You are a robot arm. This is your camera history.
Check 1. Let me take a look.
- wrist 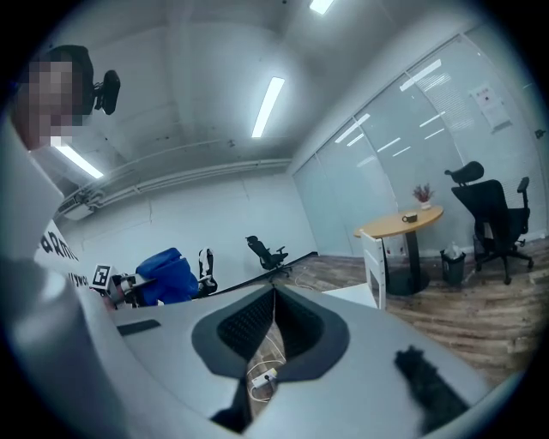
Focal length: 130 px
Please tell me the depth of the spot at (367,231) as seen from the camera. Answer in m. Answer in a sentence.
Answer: As far as I can tell, the spot at (367,231) is 1.14m from the camera.
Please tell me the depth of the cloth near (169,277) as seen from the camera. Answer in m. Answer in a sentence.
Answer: From where the picture was taken, the cloth near (169,277) is about 0.24m away.
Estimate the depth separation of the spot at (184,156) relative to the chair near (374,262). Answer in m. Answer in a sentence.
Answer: The additional distance from the camera to the spot at (184,156), beyond the chair near (374,262), is 1.93m.
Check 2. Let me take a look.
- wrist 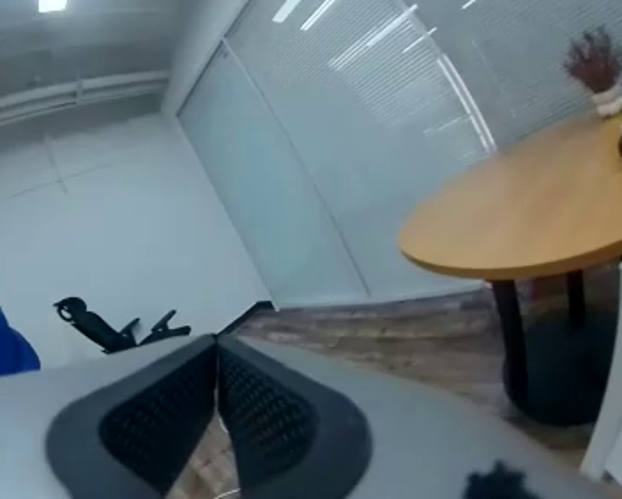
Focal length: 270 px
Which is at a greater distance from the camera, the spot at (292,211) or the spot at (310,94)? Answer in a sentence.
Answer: From the camera's viewpoint, the farther of the spot at (292,211) and the spot at (310,94) is the spot at (292,211).
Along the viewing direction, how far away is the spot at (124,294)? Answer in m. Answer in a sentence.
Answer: The estimated depth of the spot at (124,294) from the camera is 1.94m.
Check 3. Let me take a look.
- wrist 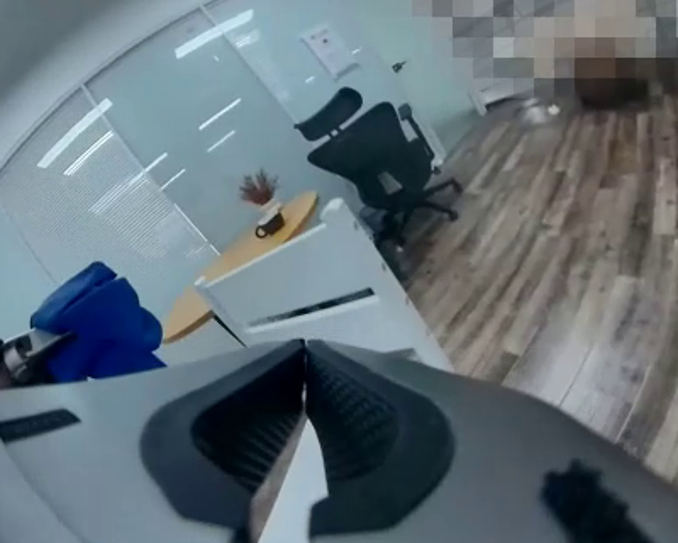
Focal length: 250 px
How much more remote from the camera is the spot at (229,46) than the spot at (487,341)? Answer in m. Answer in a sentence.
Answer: Measured from the camera, the spot at (229,46) sits behind the spot at (487,341) by 0.39m.
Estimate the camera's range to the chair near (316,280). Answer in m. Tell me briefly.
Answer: The chair near (316,280) lies at roughly 0.35m from the camera.
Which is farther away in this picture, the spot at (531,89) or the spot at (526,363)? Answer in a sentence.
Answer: Looking at the spot at (531,89) and the spot at (526,363), the one further back is the spot at (531,89).
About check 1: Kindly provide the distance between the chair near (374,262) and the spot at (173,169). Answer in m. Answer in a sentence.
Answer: The spot at (173,169) lies at a distance from the chair near (374,262) of about 4.14m.
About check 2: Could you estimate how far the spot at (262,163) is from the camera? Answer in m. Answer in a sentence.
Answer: Relative to the camera, the spot at (262,163) sits at a depth of 2.08m.
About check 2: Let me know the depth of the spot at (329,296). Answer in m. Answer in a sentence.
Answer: As far as I can tell, the spot at (329,296) is 2.37m from the camera.
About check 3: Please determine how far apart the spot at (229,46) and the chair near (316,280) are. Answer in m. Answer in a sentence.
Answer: The Euclidean distance from the spot at (229,46) to the chair near (316,280) measures 2.06m.
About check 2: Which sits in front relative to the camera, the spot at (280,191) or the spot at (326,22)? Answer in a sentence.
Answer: Of the spot at (280,191) and the spot at (326,22), the camera is closer to the spot at (326,22).
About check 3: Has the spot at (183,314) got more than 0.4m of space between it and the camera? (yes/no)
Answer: Yes
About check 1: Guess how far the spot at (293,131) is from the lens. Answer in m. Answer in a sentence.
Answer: The spot at (293,131) has a depth from the camera of 2.89m.
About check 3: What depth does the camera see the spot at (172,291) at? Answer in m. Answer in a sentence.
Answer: The camera sees the spot at (172,291) at a depth of 1.63m.
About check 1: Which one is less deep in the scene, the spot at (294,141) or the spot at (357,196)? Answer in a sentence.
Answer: Between the spot at (294,141) and the spot at (357,196), the one closer to the camera is the spot at (357,196).
